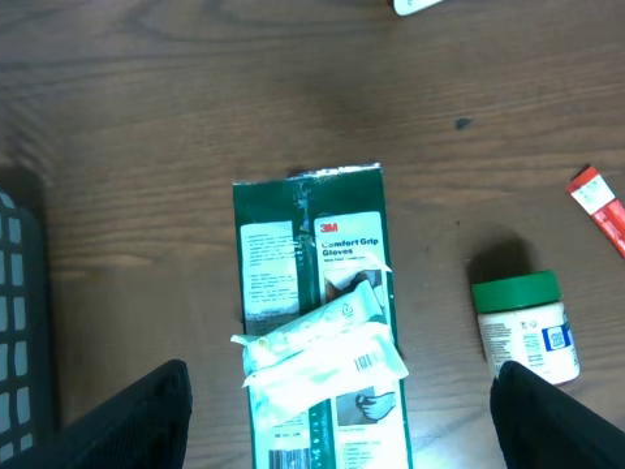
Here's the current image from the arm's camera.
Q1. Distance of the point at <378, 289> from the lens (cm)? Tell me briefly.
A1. The estimated depth of the point at <378, 289> from the camera is 37 centimetres.

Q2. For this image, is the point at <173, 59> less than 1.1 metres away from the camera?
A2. yep

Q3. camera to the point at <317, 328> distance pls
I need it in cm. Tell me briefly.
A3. The range from the camera to the point at <317, 328> is 34 centimetres.

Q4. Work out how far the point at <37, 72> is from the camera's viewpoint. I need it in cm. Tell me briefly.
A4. From the viewpoint of this photo, the point at <37, 72> is 45 centimetres away.

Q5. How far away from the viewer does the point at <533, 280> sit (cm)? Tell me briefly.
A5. The point at <533, 280> sits 31 centimetres from the camera.

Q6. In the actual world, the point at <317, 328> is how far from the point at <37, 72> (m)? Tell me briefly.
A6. distance from the point at <317, 328> to the point at <37, 72> is roughly 0.39 metres

